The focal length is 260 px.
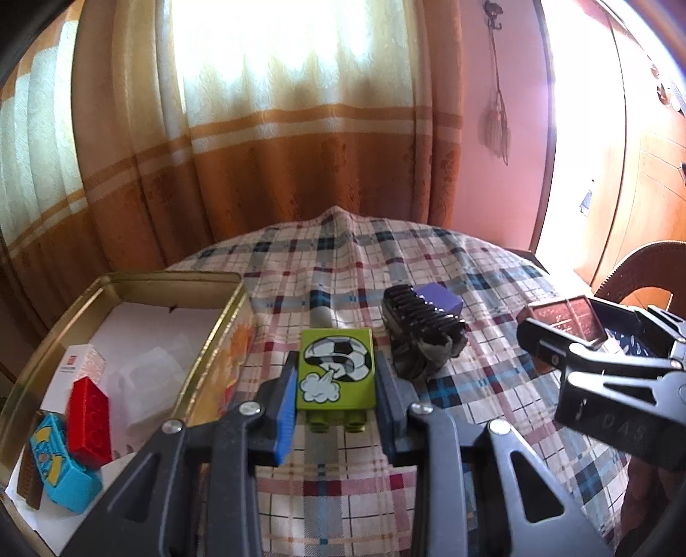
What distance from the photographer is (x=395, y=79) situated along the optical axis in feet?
1.356

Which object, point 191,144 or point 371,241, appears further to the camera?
point 191,144

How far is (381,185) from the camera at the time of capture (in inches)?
22.89

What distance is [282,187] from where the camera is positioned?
1.774 ft

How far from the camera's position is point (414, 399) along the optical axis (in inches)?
3.40

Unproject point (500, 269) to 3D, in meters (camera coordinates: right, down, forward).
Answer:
(0.180, -0.026, 0.245)

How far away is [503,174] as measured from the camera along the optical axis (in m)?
0.644

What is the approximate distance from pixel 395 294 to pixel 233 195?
523 millimetres

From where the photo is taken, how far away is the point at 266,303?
0.242 meters

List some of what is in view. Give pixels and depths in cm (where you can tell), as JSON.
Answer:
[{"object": "red brick", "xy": [89, 414]}, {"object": "blue brick", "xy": [64, 467]}, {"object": "open gold tin", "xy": [214, 342], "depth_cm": 13.9}, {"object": "small white box", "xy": [74, 368]}, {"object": "checked tablecloth", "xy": [325, 266], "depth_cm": 28.5}, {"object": "green block", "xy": [337, 372], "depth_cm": 10.2}]

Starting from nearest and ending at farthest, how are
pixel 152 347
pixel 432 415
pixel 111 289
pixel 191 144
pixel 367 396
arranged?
pixel 432 415 < pixel 367 396 < pixel 152 347 < pixel 111 289 < pixel 191 144

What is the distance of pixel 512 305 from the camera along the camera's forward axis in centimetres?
20.5

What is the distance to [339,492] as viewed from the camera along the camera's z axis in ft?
0.360

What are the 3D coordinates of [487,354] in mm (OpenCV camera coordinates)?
(117, 47, 172)

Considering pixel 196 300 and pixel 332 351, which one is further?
pixel 196 300

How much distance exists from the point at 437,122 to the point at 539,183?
22.32 inches

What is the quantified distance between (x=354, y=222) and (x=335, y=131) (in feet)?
0.871

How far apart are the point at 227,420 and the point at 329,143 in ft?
1.793
